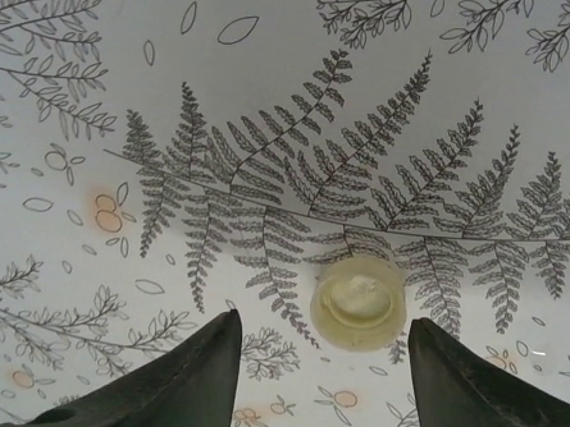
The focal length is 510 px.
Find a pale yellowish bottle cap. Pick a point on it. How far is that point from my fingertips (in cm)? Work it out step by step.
Where the fingertips would meet: at (324, 324), depth ≈ 14.9 cm
Pale yellowish bottle cap: at (358, 303), depth ≈ 17.1 cm
Ahead = object depth − fingertip depth = 17.1 − 14.9 = 2.2 cm
Right of the fingertips ≈ 1.1 cm
Down from the fingertips ≈ -0.4 cm
Straight-line distance = √(ahead² + right² + down²) = √(2.2² + 1.1² + (-0.4)²) = 2.5 cm
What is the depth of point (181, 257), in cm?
17.1
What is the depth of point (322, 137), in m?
0.145
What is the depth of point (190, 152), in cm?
15.2
